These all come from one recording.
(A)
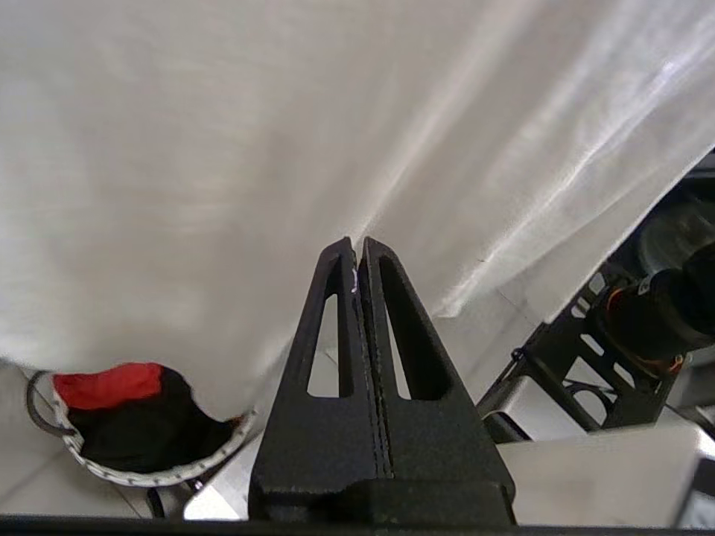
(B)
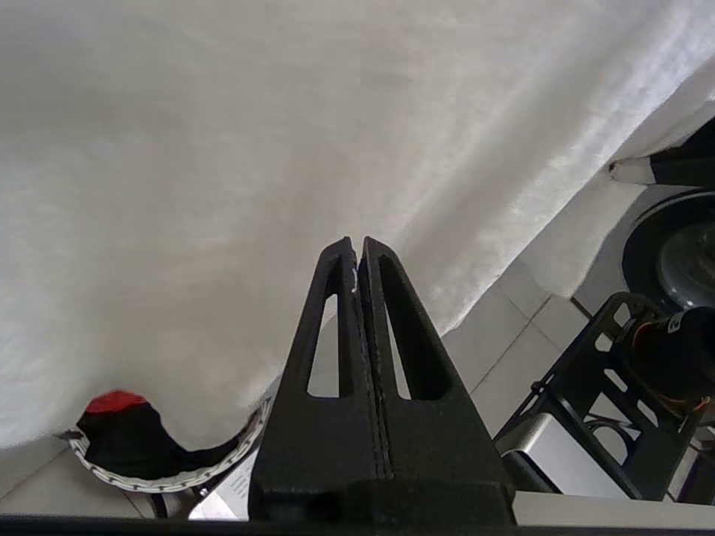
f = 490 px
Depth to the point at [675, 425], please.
52.6 cm
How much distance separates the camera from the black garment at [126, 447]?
77.1 cm
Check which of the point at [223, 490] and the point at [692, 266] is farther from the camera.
the point at [692, 266]
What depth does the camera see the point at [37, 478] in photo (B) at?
94.4 cm
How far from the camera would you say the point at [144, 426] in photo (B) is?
78.7 cm
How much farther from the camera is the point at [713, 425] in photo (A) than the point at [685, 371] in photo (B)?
95.7 cm
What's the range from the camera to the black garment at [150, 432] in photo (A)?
79.5 cm
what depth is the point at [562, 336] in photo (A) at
53.0 cm
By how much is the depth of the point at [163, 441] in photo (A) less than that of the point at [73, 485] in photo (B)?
15.9 cm
